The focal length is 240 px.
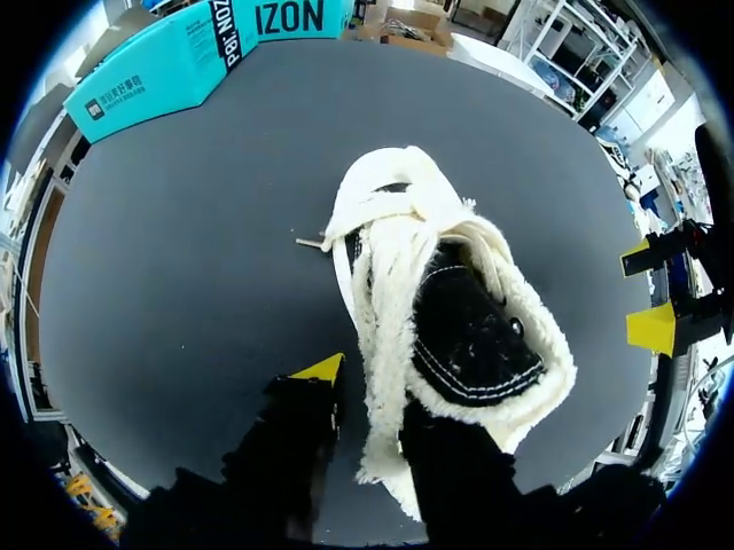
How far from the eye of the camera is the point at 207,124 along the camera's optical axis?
19.9 centimetres

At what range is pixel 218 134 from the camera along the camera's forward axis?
19.6 centimetres

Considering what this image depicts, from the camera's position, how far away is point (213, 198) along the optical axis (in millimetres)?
174

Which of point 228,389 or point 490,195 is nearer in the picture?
point 228,389

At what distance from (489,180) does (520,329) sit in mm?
194

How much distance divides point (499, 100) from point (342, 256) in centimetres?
38.0

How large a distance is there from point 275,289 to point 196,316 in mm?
69

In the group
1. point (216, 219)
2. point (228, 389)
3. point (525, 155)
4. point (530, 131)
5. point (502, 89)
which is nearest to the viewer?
point (228, 389)

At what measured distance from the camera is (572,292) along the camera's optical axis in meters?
0.195

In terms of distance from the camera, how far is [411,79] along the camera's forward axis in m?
0.261

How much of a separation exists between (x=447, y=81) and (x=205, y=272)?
0.400m

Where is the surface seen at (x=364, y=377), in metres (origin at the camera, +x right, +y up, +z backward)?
(-0.004, -0.073, -0.152)

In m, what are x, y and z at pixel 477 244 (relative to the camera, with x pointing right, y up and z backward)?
(0.040, 0.009, -0.084)

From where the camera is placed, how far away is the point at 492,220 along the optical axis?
7.96 inches

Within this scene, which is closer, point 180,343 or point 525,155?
point 180,343

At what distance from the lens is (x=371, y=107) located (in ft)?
0.748

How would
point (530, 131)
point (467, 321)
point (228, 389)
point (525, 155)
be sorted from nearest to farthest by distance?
point (467, 321) → point (228, 389) → point (525, 155) → point (530, 131)

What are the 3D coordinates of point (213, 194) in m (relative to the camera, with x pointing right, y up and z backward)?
(-0.138, 0.067, -0.175)

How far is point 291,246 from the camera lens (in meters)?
0.171

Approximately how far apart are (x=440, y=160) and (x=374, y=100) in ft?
0.371

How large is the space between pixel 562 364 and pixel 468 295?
50mm

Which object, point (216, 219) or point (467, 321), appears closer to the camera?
point (467, 321)

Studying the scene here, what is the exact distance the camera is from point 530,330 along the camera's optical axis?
0.077m
